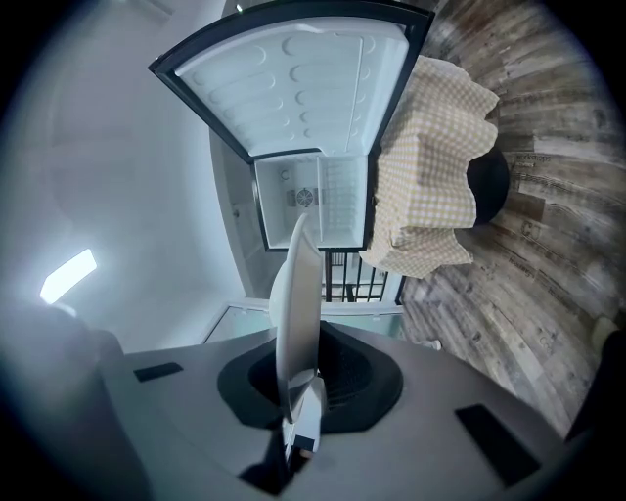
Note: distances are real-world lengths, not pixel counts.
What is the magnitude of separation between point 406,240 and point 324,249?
33.6 centimetres

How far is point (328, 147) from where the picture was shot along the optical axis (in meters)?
0.393

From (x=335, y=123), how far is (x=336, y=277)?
2.583m

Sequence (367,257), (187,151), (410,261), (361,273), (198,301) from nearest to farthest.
(410,261)
(367,257)
(187,151)
(198,301)
(361,273)

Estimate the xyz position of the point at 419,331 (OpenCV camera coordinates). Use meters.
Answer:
(1.126, 0.857, 1.248)

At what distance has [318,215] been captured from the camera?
2.601ft

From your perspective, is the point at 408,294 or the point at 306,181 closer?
the point at 306,181

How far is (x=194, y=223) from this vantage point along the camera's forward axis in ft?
5.492

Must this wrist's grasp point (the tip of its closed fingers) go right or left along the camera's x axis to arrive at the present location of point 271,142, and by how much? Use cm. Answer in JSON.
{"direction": "left", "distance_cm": 11.8}

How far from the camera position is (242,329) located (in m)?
1.706

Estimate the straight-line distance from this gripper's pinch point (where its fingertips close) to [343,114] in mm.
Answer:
438

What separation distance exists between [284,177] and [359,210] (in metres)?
0.417

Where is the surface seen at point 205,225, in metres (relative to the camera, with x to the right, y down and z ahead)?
(-1.359, -0.312, 1.655)

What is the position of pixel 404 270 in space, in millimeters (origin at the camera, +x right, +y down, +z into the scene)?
(399, 90, 579)

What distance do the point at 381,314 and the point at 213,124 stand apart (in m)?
2.174

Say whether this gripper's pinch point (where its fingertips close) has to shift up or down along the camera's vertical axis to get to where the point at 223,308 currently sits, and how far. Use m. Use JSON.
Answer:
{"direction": "down", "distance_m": 0.766}

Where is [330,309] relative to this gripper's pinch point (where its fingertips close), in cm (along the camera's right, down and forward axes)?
(23.3, 69.8, 167.2)

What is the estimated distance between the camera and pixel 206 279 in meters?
2.087

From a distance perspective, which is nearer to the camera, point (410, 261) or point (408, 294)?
point (410, 261)

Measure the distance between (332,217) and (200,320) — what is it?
2101mm

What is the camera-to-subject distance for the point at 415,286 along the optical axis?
4.626 feet

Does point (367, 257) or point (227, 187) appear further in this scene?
point (227, 187)

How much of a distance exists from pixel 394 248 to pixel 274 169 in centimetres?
62.3

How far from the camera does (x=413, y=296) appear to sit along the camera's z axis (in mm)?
1435

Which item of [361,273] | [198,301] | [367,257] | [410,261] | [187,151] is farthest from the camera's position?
[361,273]

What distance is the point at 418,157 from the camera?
0.822ft

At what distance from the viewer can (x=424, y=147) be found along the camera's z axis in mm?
238
